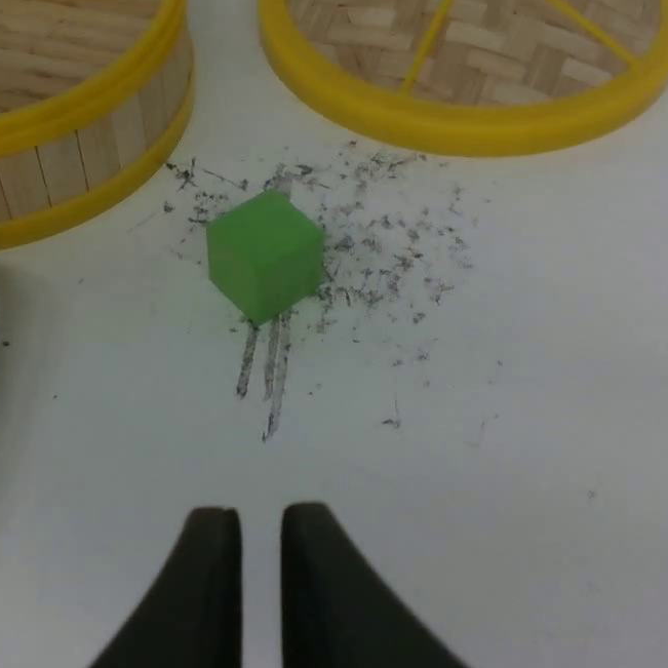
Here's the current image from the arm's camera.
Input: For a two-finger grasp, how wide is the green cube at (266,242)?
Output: Best guess: 50 mm.
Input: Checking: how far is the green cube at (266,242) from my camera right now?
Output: 363 mm or so.
